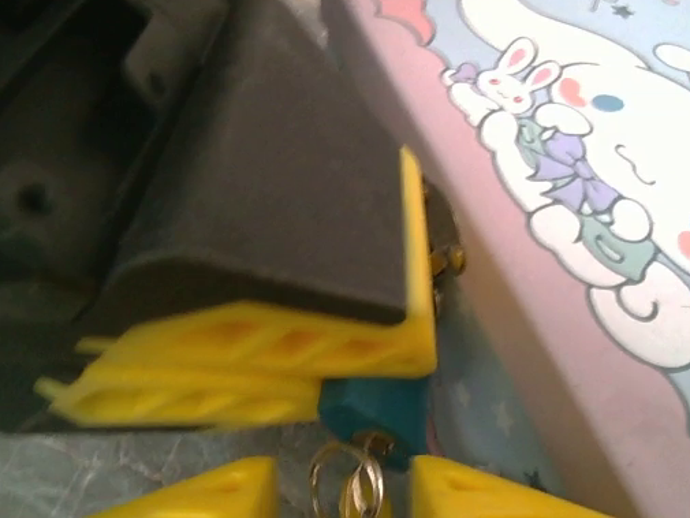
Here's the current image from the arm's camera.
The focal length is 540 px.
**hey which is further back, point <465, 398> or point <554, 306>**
point <465, 398>

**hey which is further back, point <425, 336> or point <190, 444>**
point <190, 444>

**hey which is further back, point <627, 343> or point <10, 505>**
point <10, 505>

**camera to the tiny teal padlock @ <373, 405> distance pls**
3.5 inches

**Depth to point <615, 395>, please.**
3.2 inches

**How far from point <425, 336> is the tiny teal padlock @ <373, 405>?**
0.7 inches

